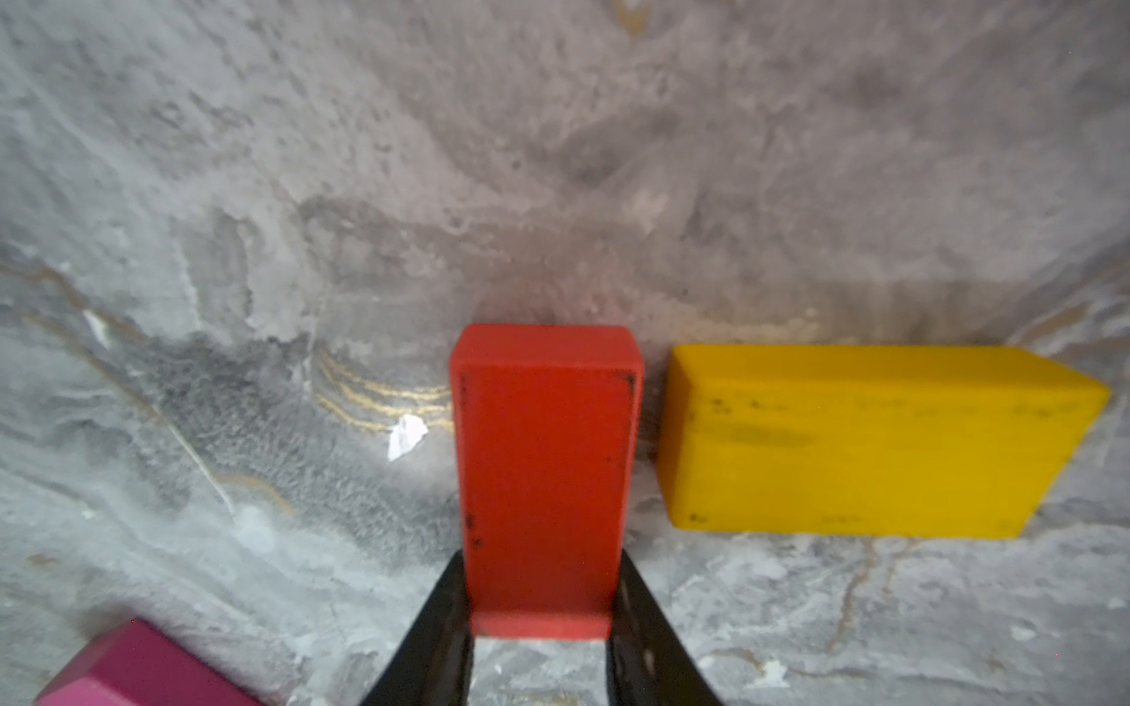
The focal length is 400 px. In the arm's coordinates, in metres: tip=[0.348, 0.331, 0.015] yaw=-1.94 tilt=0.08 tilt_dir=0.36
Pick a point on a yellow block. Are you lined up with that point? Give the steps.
Yellow block: pixel (837, 439)
Spot straight below the gripper: (546, 570)
Error right in the picture ≈ 0.045 m
Error up in the picture ≈ 0.049 m
Picture right, in the arm's axes = (cos(yaw), sin(yaw)) = (cos(-1.94), sin(-1.94)) = (-0.361, -0.933)
Picture up, in the arm's axes = (-sin(yaw), cos(yaw)) = (0.933, -0.361)
Move = error right × picture right + error up × picture up = 0.045 × (-0.361, -0.933) + 0.049 × (0.933, -0.361) = (0.029, -0.060) m
New position = tip + move = (0.348, 0.331) + (0.029, -0.060) = (0.377, 0.271) m
Length of the move = √(0.029² + (-0.060)²) = 0.067 m
Lined up (within 0.02 m)? 0.067 ≥ 0.02, so no
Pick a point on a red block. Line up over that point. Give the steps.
Red block: pixel (562, 538)
Spot straight below the gripper: (546, 570)
Error right in the picture ≈ 0.004 m
Error up in the picture ≈ 0.029 m
Picture right, in the arm's axes = (cos(yaw), sin(yaw)) = (cos(-1.94), sin(-1.94)) = (-0.361, -0.933)
Picture up, in the arm's axes = (-sin(yaw), cos(yaw)) = (0.933, -0.361)
Move = error right × picture right + error up × picture up = 0.004 × (-0.361, -0.933) + 0.029 × (0.933, -0.361) = (0.026, -0.014) m
New position = tip + move = (0.348, 0.331) + (0.026, -0.014) = (0.374, 0.317) m
Length of the move = √(0.026² + (-0.014)²) = 0.030 m
Lined up before the move (within 0.02 m)? 0.030 ≥ 0.02, so no
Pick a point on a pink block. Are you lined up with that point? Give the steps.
Pink block: pixel (131, 668)
Spot straight below the gripper: (546, 570)
Error right in the picture ≈ -0.112 m
Error up in the picture ≈ -0.034 m
Picture right, in the arm's axes = (cos(yaw), sin(yaw)) = (cos(-1.94), sin(-1.94)) = (-0.361, -0.933)
Picture up, in the arm's axes = (-sin(yaw), cos(yaw)) = (0.933, -0.361)
Move = error right × picture right + error up × picture up = -0.112 × (-0.361, -0.933) + (-0.034) × (0.933, -0.361) = (0.009, 0.117) m
New position = tip + move = (0.348, 0.331) + (0.009, 0.117) = (0.357, 0.448) m
Length of the move = √(0.009² + 0.117²) = 0.117 m
Lined up (within 0.02 m)? 0.117 ≥ 0.02, so no
